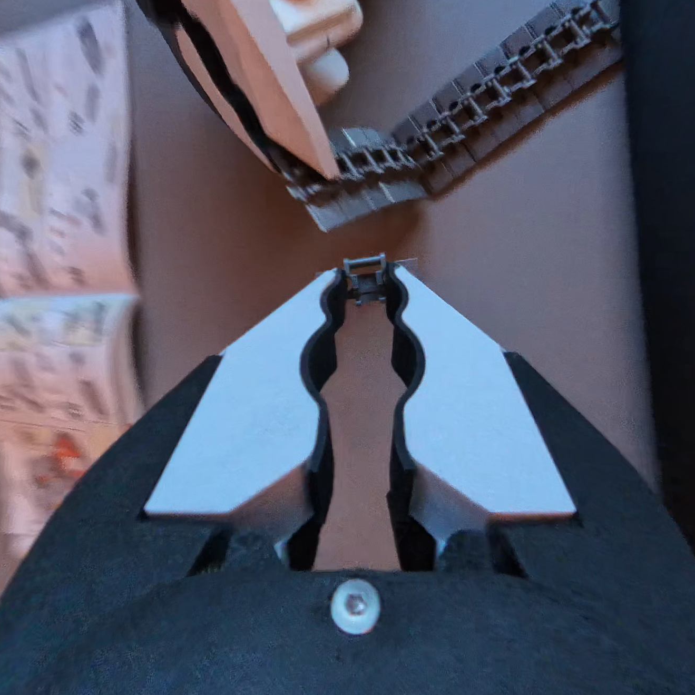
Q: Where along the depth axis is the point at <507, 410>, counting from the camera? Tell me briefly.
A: In this image, the depth of the point at <507, 410> is roughly 8 cm.
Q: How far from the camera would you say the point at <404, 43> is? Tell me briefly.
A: Along the camera's viewing axis, the point at <404, 43> is 19 cm out.
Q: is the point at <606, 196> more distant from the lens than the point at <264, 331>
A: yes
